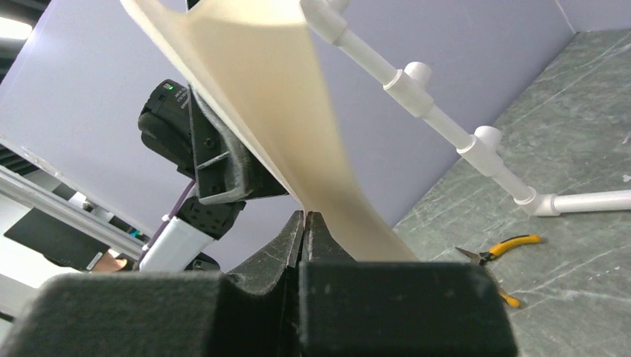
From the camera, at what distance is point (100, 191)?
0.771 m

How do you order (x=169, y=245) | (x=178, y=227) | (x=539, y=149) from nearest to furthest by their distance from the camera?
(x=178, y=227) < (x=169, y=245) < (x=539, y=149)

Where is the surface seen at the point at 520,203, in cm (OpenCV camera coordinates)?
(30.7, 4.1, 49.5)

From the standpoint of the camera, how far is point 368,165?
769mm

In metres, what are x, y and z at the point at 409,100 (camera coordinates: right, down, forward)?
(0.115, -0.100, 0.421)

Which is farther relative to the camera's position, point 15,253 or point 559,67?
point 15,253

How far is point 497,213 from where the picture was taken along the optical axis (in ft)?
1.909

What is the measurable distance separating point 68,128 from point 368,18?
70.2cm

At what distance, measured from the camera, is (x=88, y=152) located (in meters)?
0.737

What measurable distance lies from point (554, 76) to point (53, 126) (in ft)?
3.595

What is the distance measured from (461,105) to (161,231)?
0.669 metres

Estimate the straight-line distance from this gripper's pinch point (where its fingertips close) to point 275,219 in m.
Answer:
0.657

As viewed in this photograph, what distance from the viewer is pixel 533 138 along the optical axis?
0.616 metres

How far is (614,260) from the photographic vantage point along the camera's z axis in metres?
0.398

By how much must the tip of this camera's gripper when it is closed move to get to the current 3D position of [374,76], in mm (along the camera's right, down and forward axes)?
(74, -148, 265)

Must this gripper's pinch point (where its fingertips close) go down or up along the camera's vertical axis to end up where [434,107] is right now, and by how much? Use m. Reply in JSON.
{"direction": "up", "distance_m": 0.112}

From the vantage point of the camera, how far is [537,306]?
435 mm

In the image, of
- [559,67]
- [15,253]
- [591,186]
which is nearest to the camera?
[591,186]

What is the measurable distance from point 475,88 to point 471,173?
0.662 ft

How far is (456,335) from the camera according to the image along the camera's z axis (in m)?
0.030

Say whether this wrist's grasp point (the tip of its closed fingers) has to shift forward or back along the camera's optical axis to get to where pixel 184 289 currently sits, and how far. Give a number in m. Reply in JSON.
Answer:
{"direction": "back", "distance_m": 0.116}

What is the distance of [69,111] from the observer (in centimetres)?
70.4

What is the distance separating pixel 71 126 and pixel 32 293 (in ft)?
9.388

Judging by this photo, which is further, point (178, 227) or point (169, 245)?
point (169, 245)

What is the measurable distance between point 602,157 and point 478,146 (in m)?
0.214

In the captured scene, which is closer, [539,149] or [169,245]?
[169,245]

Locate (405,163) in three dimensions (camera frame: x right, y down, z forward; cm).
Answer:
(20.2, -3.1, 77.7)
